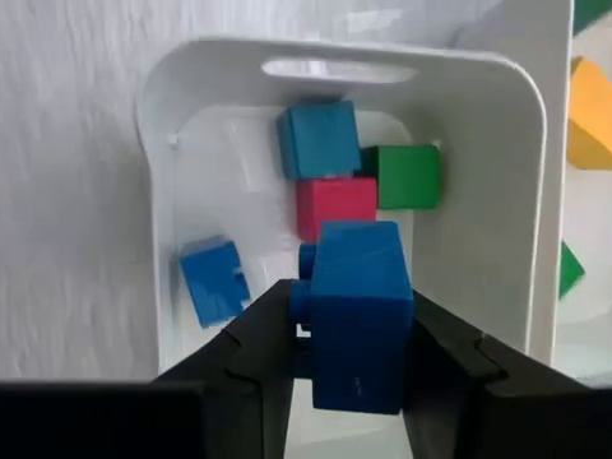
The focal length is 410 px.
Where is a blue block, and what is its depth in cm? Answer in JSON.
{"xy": [319, 145], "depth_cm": 18.1}
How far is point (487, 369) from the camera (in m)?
0.060
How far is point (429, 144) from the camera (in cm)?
19.3
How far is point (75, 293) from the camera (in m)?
0.194
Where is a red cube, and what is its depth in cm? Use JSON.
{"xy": [330, 198], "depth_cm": 18.1}
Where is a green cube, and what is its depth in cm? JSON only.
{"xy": [404, 166], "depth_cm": 19.0}
